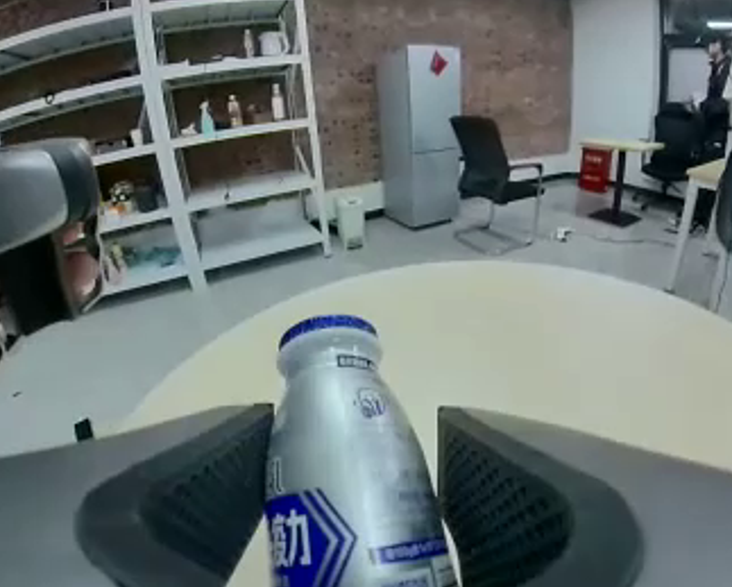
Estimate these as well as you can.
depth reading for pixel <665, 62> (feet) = 8
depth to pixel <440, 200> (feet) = 9
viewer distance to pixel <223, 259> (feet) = 7
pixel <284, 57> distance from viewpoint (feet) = 6
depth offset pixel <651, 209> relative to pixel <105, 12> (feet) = 5
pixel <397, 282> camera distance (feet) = 2
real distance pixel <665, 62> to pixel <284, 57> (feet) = 13
